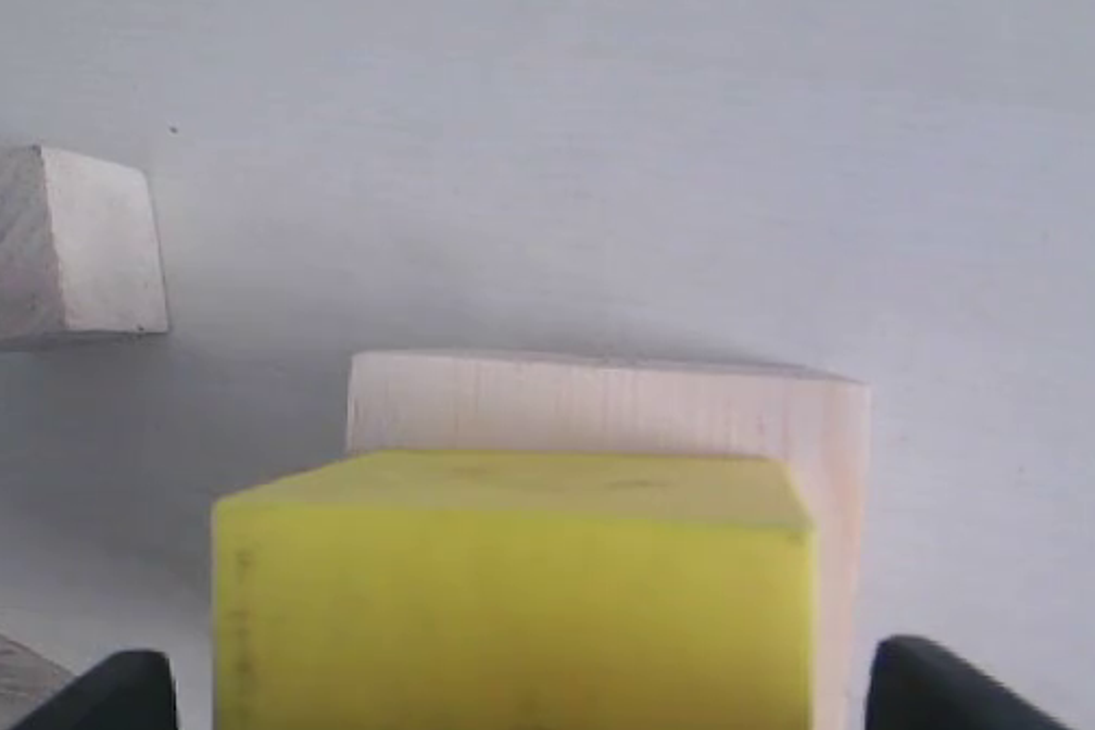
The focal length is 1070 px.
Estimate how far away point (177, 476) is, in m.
0.26
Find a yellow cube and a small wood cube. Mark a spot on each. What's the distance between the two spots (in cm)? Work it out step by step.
Yellow cube: pixel (509, 726), depth ≈ 10.4 cm
Small wood cube: pixel (27, 248), depth ≈ 22.3 cm
Offset in the image plane ≈ 11.9 cm
Depth offset = 22.3 − 10.4 = 11.9 cm
Total distance = √(offset in the image plane² + depth offset²) = √(11.9² + 11.9²) = 16.8 cm
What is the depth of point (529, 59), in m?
0.24
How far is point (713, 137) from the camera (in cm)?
23.1
